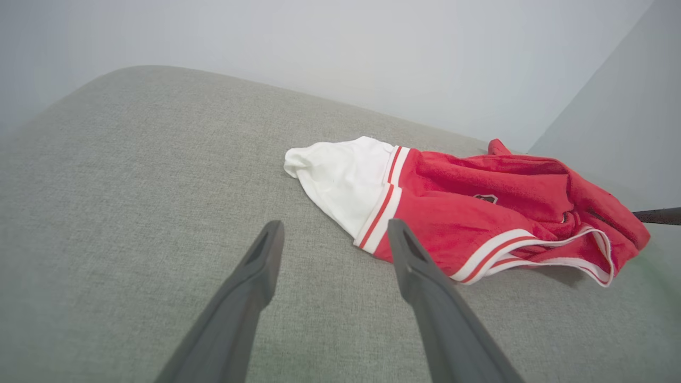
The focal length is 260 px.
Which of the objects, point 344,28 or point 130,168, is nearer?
point 130,168

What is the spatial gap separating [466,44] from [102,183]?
0.648 meters

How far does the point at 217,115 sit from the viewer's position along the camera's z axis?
31.0cm

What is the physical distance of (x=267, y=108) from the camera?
348 mm

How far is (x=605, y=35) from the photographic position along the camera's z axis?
523 mm

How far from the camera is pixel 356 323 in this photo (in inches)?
6.94

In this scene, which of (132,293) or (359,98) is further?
(359,98)

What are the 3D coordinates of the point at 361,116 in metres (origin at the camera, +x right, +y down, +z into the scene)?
(0.035, -0.101, 0.392)

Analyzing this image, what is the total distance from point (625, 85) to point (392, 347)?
0.865 m

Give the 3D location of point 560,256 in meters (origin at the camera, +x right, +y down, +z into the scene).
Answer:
(0.197, 0.064, 0.223)

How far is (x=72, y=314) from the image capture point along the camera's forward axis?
0.144 meters

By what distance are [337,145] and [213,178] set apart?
0.123m

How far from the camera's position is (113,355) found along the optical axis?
13.7 centimetres

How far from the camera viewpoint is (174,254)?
0.180m

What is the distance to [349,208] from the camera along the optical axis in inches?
8.87

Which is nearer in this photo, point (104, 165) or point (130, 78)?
point (104, 165)

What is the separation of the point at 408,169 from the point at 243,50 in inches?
18.67

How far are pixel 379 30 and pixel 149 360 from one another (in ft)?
1.963

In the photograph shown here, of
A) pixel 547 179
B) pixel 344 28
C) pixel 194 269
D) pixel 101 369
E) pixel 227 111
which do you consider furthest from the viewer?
pixel 344 28

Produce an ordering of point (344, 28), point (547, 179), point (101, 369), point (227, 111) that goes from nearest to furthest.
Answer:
1. point (101, 369)
2. point (547, 179)
3. point (227, 111)
4. point (344, 28)

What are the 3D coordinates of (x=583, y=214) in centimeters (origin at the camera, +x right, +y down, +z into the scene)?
(23.4, 2.8, 23.8)

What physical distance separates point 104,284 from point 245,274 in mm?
150

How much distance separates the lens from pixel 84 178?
209mm
